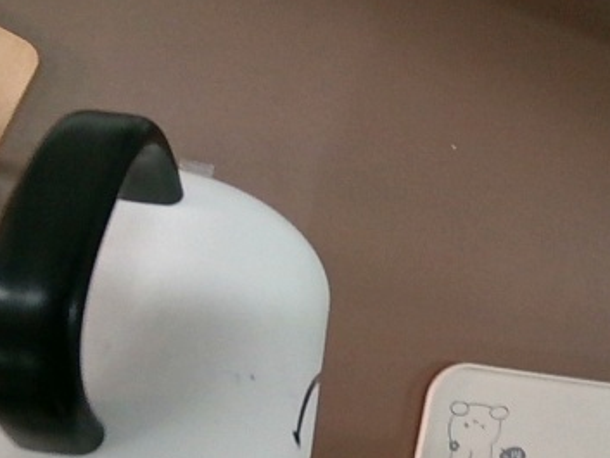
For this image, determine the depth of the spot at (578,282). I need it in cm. 60.5 cm
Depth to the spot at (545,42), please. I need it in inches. 23.2 in
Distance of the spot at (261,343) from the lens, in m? 0.150 m
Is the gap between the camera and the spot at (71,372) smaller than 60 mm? no
